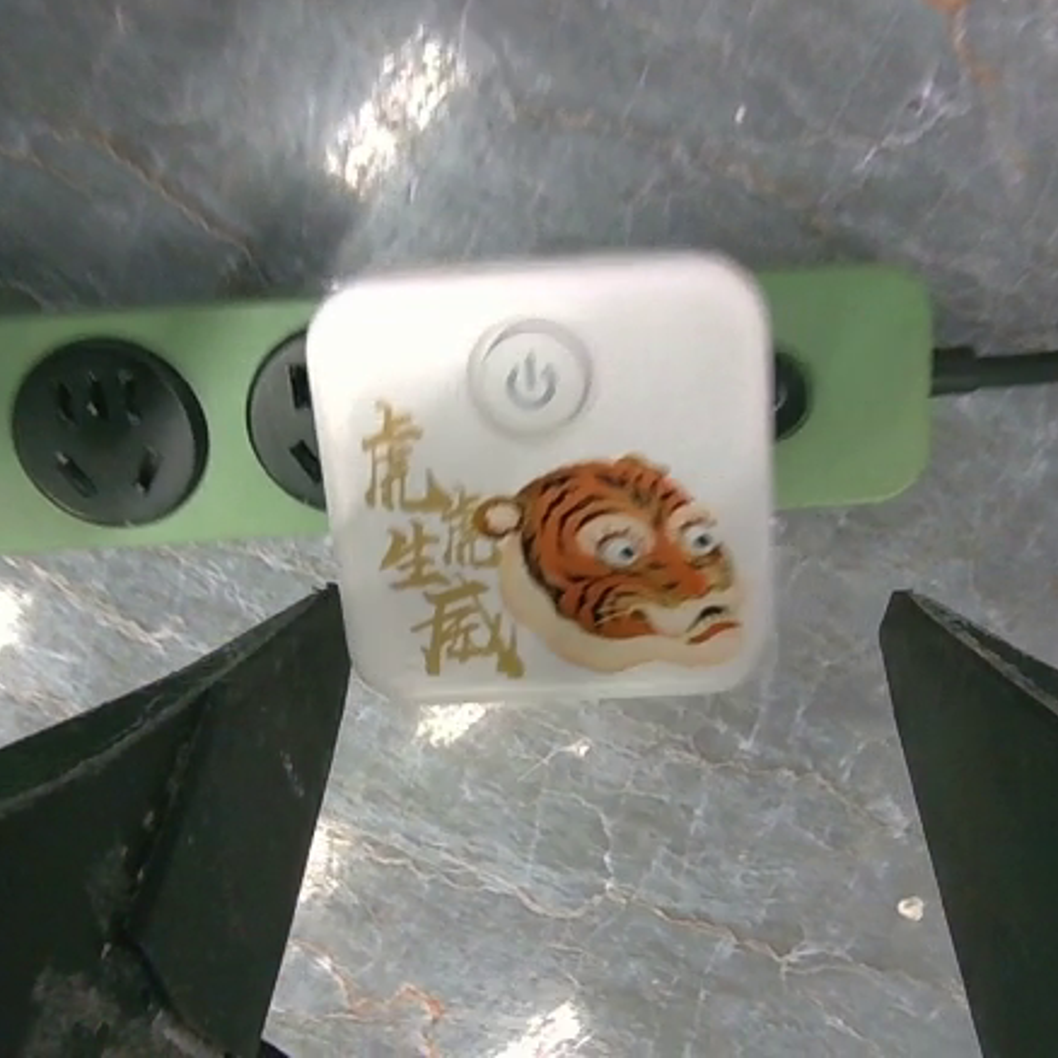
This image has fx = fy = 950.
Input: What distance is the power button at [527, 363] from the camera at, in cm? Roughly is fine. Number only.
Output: 11
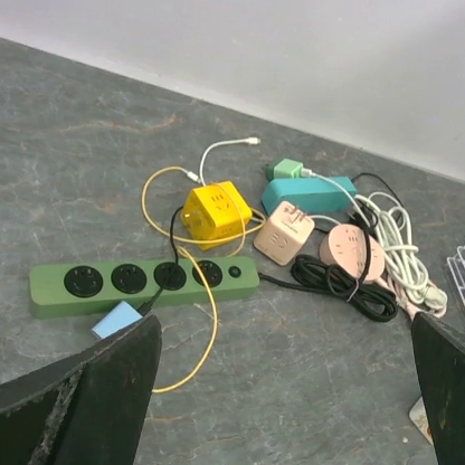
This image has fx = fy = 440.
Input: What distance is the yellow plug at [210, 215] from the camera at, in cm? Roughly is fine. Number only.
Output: 53
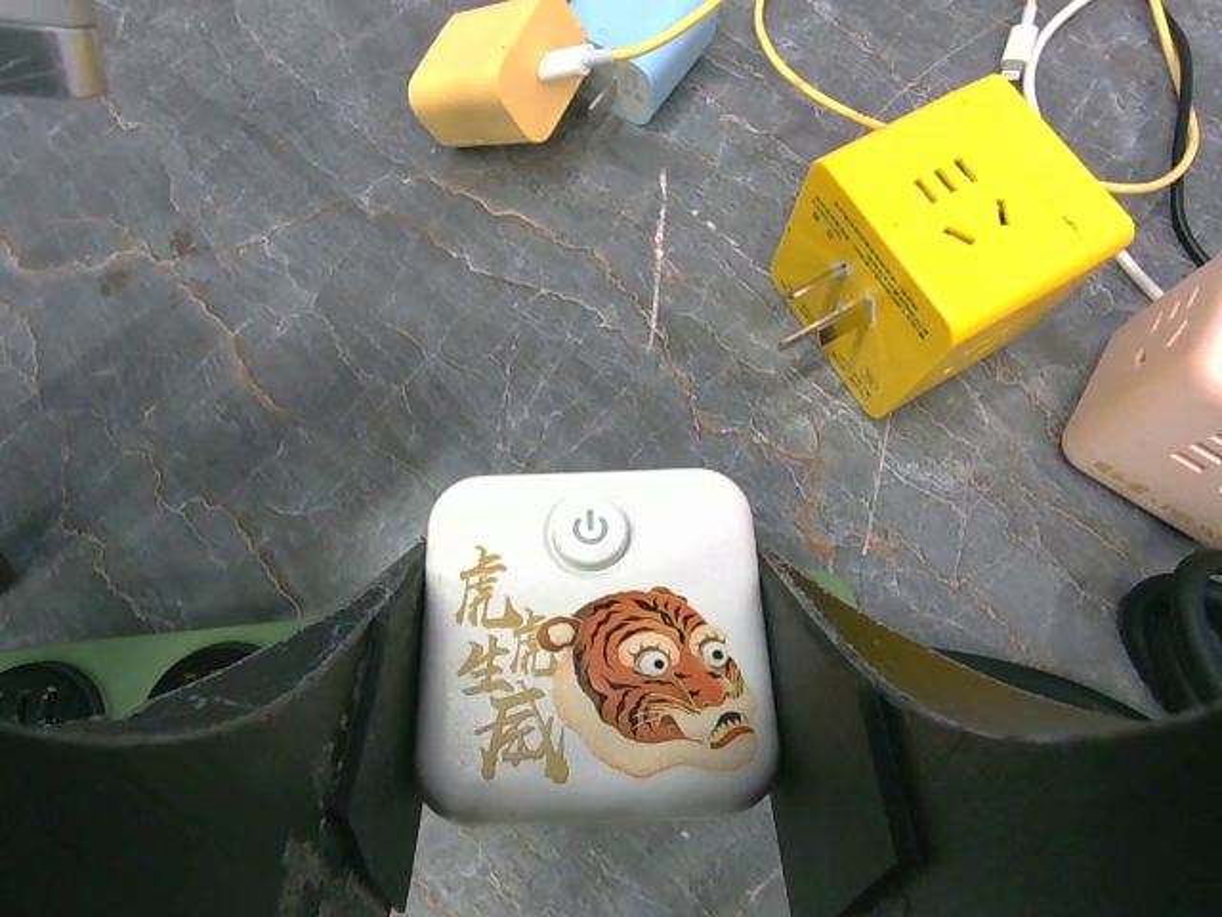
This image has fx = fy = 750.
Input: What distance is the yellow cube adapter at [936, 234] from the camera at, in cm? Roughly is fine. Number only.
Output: 18
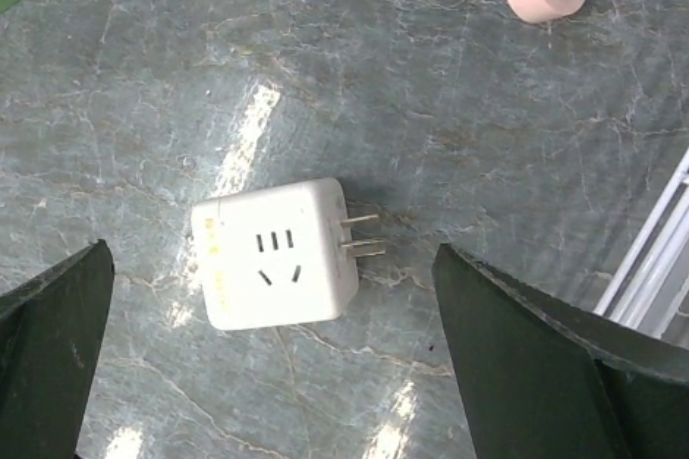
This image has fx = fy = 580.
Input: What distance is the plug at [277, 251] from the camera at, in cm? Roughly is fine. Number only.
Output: 23
